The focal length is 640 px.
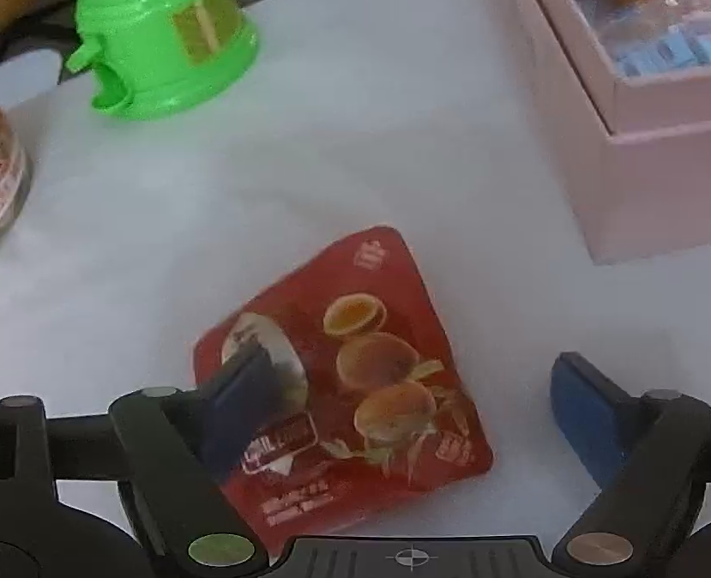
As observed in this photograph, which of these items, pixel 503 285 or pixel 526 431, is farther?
pixel 503 285

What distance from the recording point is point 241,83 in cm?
28.1

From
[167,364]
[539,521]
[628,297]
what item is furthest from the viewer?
[167,364]

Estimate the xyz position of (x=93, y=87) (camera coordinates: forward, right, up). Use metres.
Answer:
(0.312, -0.142, 0.103)

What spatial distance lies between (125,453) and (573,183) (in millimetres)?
157

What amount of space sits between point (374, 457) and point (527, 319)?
2.43 inches

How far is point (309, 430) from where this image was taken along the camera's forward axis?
6.11 inches

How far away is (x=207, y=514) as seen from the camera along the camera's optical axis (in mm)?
72

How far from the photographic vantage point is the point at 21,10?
1291mm

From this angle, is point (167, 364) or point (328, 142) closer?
point (167, 364)

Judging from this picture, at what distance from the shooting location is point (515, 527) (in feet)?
0.474

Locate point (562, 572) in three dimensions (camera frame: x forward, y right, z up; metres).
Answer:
(0.061, 0.021, -0.031)

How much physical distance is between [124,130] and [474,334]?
192mm

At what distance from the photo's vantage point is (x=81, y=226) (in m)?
0.244

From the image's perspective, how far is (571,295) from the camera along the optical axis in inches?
7.06

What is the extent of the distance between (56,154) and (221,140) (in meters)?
0.092

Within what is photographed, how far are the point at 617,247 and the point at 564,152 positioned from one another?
3.8 centimetres

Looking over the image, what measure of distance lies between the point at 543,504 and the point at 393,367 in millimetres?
51

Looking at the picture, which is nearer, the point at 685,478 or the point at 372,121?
the point at 685,478

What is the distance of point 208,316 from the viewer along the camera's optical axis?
20.4 centimetres

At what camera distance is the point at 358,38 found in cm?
28.4

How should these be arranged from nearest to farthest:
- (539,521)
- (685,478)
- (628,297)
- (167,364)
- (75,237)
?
(685,478) → (539,521) → (628,297) → (167,364) → (75,237)

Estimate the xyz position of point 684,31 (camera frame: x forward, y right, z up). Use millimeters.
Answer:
(192, 116, 89)
